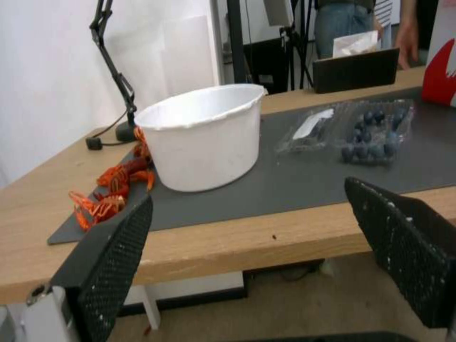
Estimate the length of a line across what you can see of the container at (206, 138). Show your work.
Actual size ≈ 17.2 cm
Opposite edges: (151, 154), (259, 124)
Size in the image = √((259 − 151)² + (154 − 124)²) = 112 px
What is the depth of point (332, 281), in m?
1.129
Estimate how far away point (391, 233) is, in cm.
8.5
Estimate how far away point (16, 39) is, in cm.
79.7
